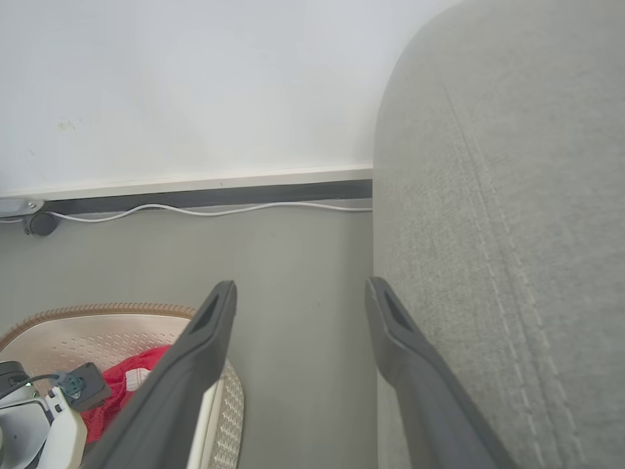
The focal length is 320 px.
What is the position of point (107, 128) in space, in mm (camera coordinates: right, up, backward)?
(-381, 197, -585)

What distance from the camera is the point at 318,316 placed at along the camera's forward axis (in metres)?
0.478

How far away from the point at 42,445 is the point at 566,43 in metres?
0.452

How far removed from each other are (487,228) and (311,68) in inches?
17.28

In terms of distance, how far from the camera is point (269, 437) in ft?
1.221

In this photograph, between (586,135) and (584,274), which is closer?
(584,274)

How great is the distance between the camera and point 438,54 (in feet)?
0.733

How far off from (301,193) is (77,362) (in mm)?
463

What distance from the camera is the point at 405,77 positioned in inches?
10.43

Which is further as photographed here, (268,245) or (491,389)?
(268,245)

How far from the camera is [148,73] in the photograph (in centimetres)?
50.2

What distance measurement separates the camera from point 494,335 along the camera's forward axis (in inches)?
3.85

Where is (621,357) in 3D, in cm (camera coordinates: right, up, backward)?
(7.2, -2.9, -7.3)

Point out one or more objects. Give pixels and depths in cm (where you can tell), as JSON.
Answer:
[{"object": "basket", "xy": [95, 312], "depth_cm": 35.1}, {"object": "white cable", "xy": [207, 213]}, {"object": "seat", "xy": [564, 228], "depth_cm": 10.0}]

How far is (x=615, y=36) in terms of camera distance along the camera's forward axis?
5.90 inches

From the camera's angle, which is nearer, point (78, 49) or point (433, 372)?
point (433, 372)

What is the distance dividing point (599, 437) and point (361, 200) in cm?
58.5

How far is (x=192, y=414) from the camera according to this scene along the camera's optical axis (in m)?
0.068
